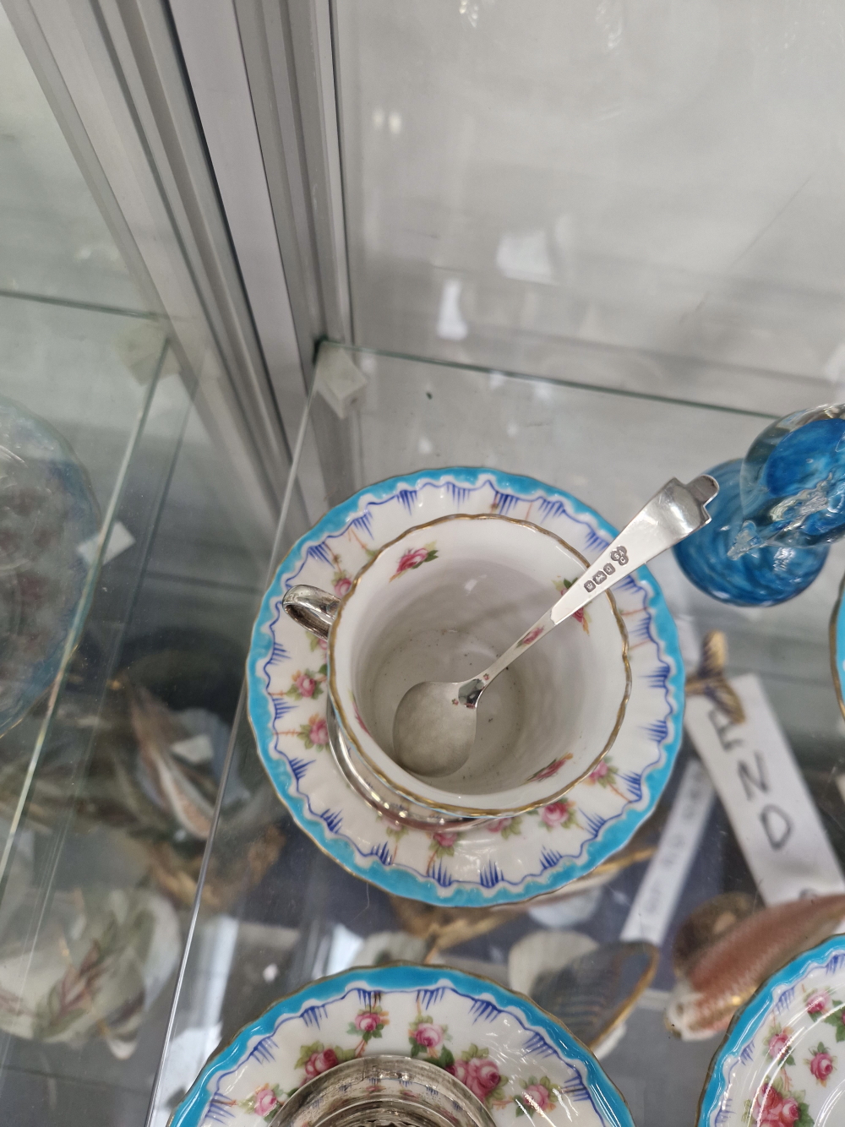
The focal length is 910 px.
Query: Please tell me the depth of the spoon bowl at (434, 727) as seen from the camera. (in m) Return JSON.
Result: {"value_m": 0.223}
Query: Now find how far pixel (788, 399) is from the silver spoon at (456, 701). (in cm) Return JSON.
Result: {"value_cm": 17.2}
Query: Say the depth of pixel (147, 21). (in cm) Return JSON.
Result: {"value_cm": 18.0}
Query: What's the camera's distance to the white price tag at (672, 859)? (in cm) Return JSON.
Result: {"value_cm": 27.2}
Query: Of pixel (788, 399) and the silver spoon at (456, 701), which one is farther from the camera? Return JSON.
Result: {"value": "pixel (788, 399)"}
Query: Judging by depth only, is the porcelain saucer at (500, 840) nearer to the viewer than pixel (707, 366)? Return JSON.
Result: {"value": true}
